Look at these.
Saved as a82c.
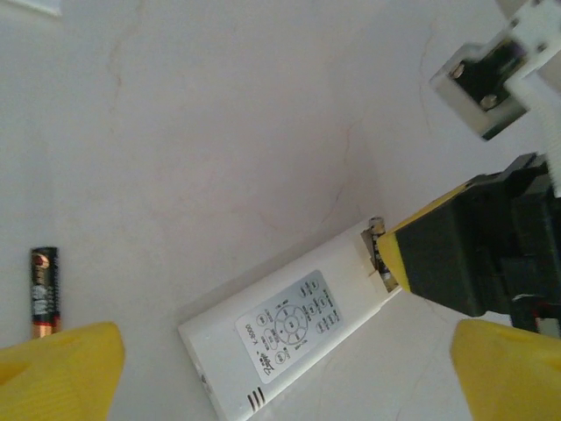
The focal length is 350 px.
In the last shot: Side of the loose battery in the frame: left.
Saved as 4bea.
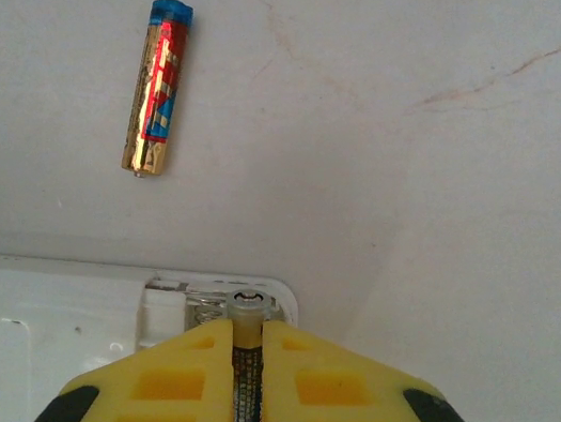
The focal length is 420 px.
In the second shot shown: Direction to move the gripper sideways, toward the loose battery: left.
